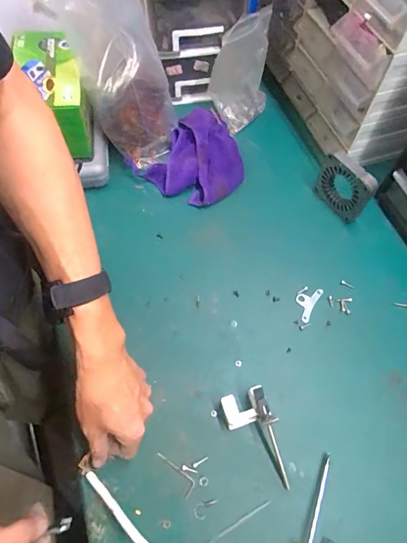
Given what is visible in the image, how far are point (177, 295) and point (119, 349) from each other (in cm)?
17.7

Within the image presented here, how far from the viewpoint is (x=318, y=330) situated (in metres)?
0.513

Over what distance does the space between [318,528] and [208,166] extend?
20.79 inches

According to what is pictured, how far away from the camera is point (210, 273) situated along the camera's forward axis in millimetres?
553

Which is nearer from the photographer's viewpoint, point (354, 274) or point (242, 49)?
point (354, 274)

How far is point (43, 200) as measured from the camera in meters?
0.308

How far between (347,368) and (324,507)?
168 millimetres

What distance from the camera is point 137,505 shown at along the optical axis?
414 mm

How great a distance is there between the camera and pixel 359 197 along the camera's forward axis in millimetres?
557

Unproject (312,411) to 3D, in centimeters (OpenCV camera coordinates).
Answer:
(14.2, 18.1, 46.2)

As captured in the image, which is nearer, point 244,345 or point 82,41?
point 244,345

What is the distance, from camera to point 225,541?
397mm

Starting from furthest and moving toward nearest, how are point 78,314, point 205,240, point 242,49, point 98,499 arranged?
point 242,49
point 205,240
point 98,499
point 78,314

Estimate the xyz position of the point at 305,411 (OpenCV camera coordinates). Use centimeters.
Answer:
(13.3, 18.2, 46.2)

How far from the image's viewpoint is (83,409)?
1.190ft

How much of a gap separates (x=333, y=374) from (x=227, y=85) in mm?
564

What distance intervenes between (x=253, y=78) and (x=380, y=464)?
0.671m

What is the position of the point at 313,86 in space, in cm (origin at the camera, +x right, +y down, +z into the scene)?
(20.1, -33.9, 65.1)

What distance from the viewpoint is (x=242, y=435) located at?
44.6 centimetres

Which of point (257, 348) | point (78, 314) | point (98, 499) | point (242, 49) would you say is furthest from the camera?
point (242, 49)

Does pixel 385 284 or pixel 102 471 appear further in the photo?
pixel 385 284

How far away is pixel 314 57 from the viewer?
62.3 cm

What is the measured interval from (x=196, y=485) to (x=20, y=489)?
23.1cm
